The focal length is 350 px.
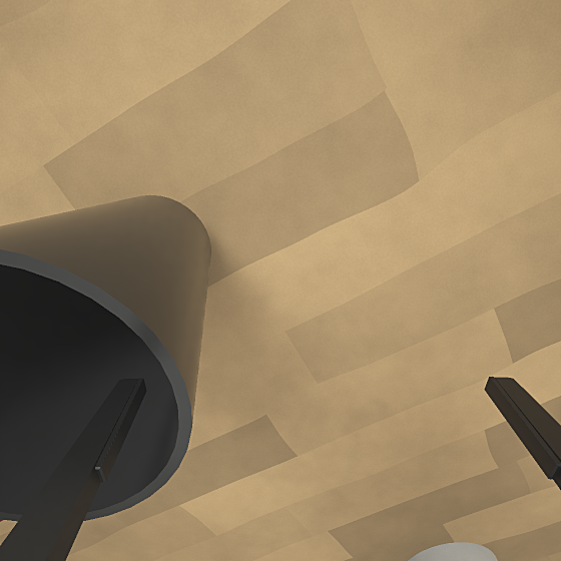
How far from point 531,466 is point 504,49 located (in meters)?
0.281

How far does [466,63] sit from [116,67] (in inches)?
5.98

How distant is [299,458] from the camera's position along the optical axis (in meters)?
0.248

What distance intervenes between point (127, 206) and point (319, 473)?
0.230 metres

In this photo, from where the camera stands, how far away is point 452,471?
0.260m

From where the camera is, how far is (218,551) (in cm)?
29.0

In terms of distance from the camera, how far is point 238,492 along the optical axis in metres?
0.260

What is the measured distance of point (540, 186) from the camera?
0.575ft

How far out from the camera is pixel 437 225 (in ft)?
0.596

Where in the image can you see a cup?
(95,347)

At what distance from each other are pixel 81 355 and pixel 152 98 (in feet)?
0.372

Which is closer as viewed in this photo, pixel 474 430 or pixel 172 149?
pixel 172 149

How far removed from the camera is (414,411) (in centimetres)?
23.4

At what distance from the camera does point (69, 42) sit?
143 millimetres

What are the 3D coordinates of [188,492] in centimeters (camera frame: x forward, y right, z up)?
(25.8, -6.9, -15.9)

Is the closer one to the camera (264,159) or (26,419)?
(26,419)

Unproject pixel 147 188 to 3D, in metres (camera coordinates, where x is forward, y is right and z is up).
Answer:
(0.168, -0.065, 0.045)

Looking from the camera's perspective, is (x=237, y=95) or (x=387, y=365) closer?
(x=237, y=95)
